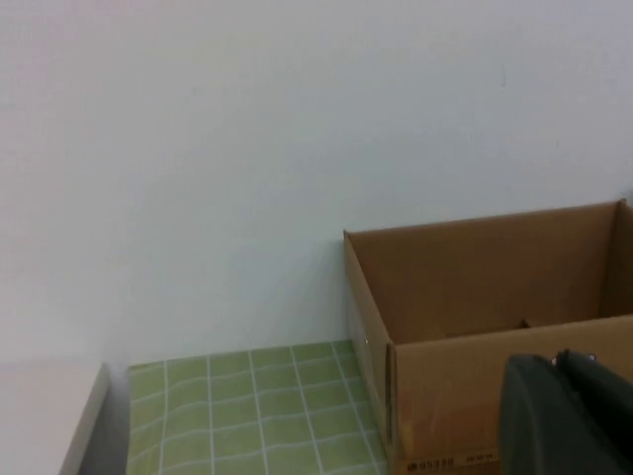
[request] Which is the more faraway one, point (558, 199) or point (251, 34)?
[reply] point (558, 199)
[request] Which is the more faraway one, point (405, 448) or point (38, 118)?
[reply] point (38, 118)
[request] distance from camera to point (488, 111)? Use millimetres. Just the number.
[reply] 605
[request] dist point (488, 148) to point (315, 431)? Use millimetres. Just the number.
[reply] 340
